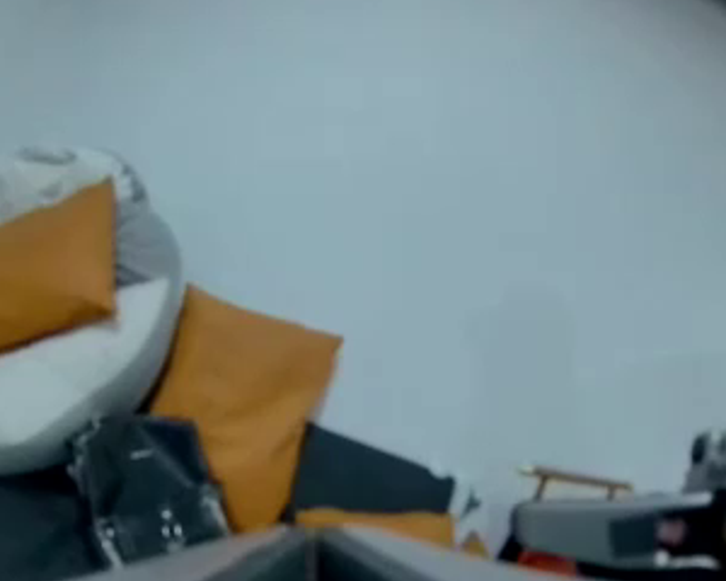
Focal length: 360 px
Could you estimate how far point (245, 134) is from the camera, in inches?
Answer: 38.6 inches
Which one's nearer, point (458, 114) or point (252, 528)?
Answer: Point (252, 528)
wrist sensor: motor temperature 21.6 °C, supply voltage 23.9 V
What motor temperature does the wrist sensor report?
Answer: The wrist sensor reports a motor temperature of 21.6 °C.
Work out how far point (516, 54) is from the camera's viewpoint. In inches, please.
Answer: 38.0 inches
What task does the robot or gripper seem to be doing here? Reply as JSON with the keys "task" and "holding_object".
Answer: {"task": "unclear, perhaps moving around or tidying a room", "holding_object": "none visible"}
depth of the spot located at (146, 487)
In inches, please.
Answer: 19.0 inches
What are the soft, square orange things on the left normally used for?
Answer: Resting or leaning on comfortably
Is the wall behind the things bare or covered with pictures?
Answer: The part of the wall in view is bare.
